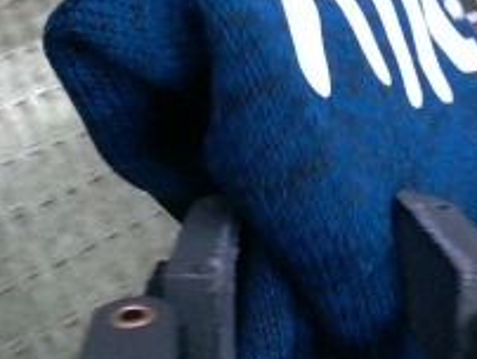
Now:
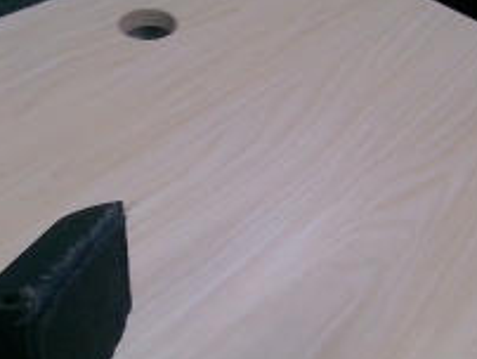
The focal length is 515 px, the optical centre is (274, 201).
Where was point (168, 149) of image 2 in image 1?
out of view
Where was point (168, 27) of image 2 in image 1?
out of view
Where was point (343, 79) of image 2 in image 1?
out of view
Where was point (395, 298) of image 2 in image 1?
out of view
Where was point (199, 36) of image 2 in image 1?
out of view
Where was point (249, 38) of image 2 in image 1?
out of view
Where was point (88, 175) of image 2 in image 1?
out of view
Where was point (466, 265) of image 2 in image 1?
out of view
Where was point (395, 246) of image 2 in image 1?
out of view
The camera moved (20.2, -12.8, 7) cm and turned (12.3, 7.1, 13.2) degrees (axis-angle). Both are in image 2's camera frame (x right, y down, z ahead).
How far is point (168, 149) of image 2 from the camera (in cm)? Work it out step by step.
Same point in image 1: out of view, so can't triangulate
Estimated depth ~ 35.2 cm
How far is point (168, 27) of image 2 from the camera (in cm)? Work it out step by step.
Same point in image 1: out of view, so can't triangulate
Estimated depth ~ 46.3 cm
